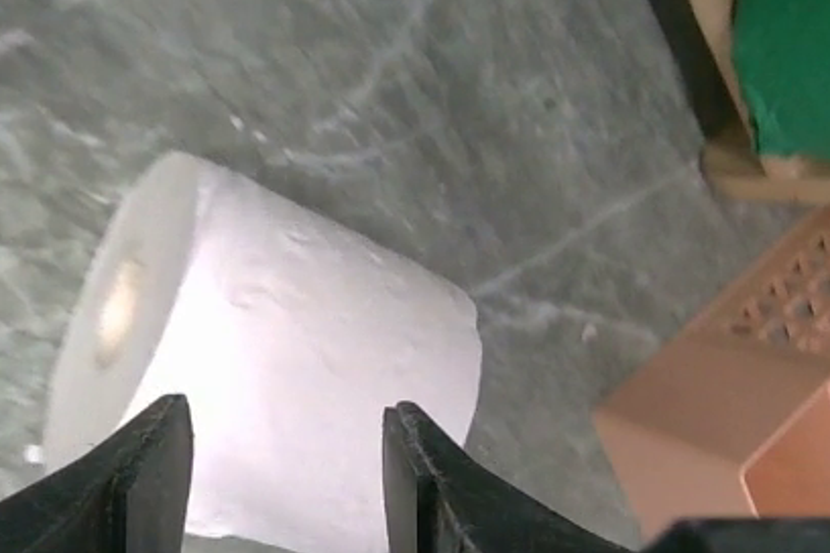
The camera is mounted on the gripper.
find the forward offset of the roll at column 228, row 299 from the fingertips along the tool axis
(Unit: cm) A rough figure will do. 5 centimeters.
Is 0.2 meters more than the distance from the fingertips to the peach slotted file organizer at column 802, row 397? No.
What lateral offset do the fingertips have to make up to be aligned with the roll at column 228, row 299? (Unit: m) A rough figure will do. 0.02 meters left.
